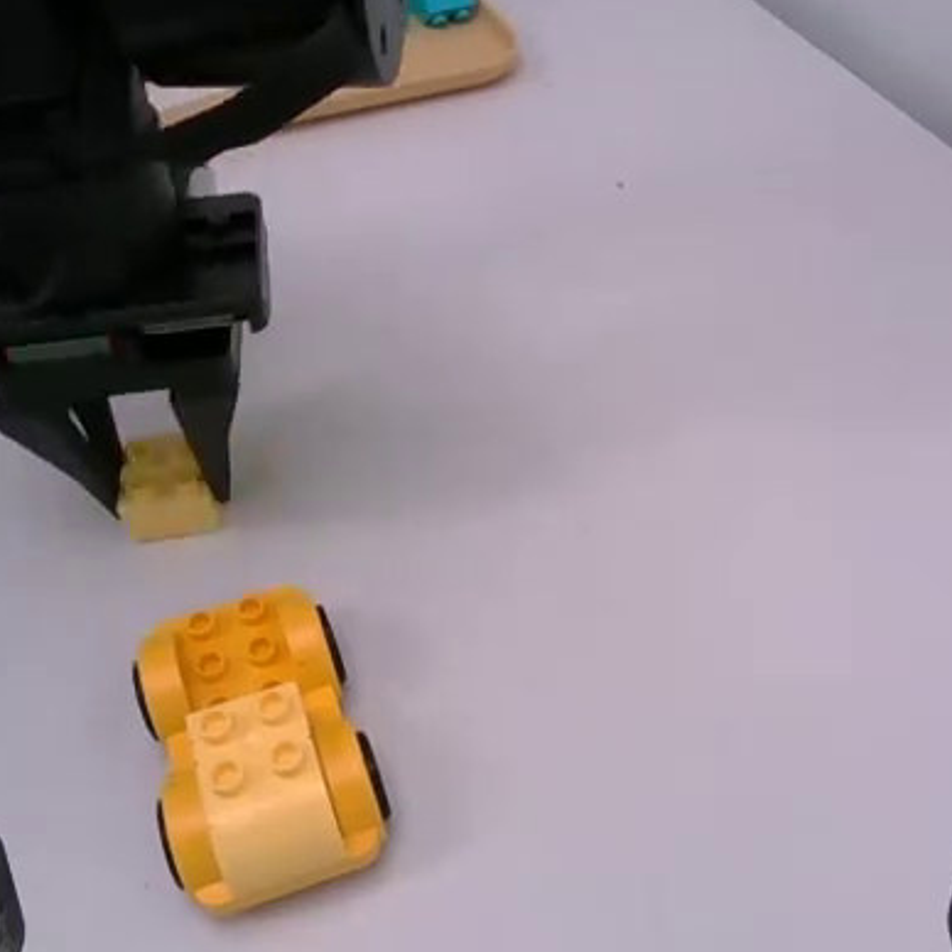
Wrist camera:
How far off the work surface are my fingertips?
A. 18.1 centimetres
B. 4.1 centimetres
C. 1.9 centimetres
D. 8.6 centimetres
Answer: A
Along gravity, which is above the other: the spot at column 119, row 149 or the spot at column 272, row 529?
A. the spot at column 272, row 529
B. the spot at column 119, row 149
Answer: B
